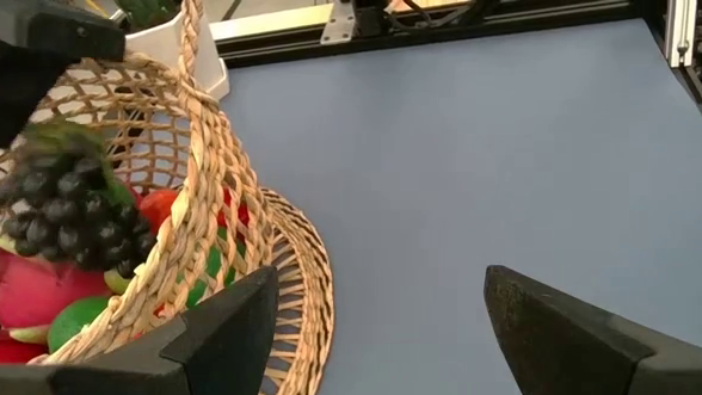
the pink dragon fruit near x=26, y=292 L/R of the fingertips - left
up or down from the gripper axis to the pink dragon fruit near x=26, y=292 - down
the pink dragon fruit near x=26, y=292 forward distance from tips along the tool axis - 16 centimeters
